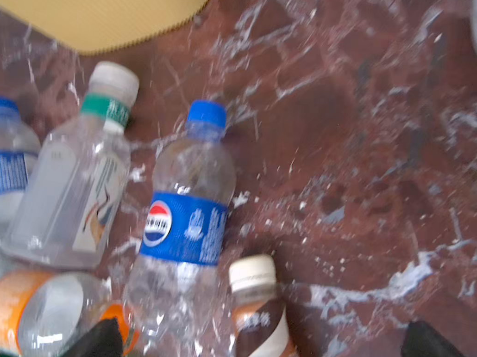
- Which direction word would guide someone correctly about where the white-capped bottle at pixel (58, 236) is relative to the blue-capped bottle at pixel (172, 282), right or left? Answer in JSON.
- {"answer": "left"}
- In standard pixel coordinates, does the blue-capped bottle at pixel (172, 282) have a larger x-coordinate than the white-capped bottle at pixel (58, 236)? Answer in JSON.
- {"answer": "yes"}
